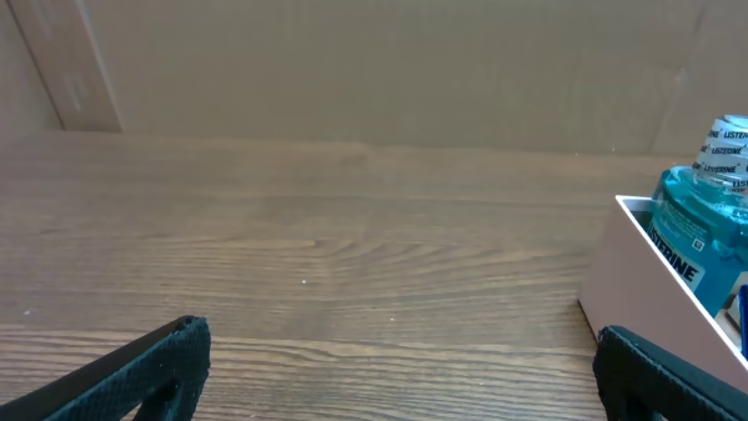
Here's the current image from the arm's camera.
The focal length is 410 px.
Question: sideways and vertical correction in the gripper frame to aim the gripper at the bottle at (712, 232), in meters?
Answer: Right: 0.174 m, down: 0.044 m.

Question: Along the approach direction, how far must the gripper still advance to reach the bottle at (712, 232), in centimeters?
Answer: 12.2 cm.

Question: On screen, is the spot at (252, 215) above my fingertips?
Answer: Yes.

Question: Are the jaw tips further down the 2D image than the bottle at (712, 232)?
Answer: Yes.

